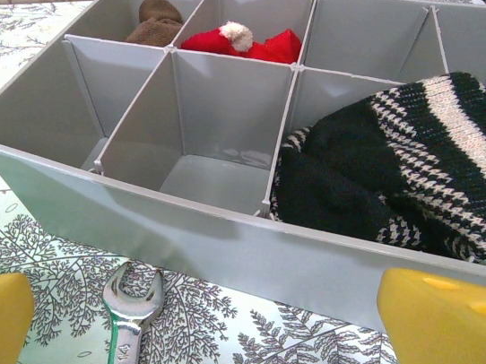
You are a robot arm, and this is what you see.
Operator: Someone sees this photo directly on a screen. Which half, left or right, should they look at to find the wrench @ 125,316?
Robot: left
Operator: To move the wrench @ 125,316 farther from the frame's centre, would a left or right pan of the camera help?
Robot: right
